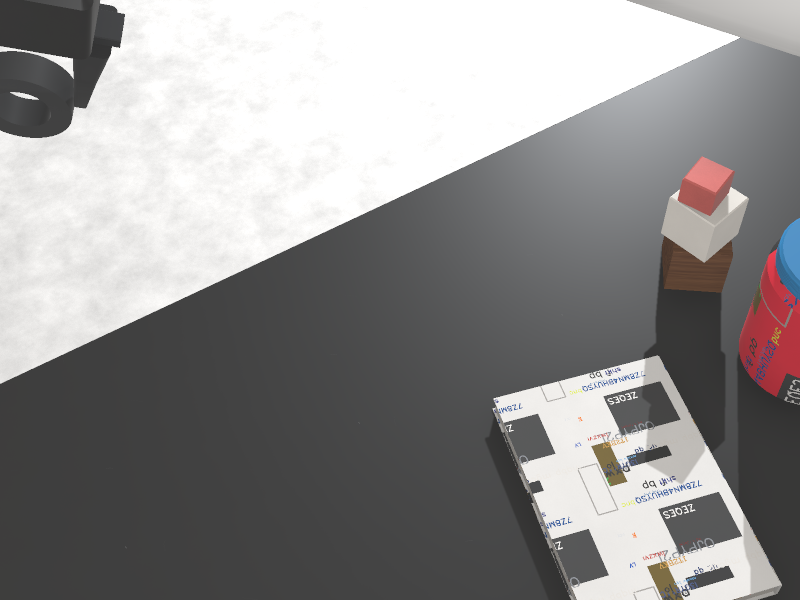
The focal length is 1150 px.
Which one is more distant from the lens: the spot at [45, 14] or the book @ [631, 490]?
The book @ [631, 490]
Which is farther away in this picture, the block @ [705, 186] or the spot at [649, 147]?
The spot at [649, 147]
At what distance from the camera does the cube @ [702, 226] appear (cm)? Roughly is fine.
Around 82 centimetres
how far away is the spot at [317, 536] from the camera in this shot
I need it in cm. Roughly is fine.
Around 76 centimetres
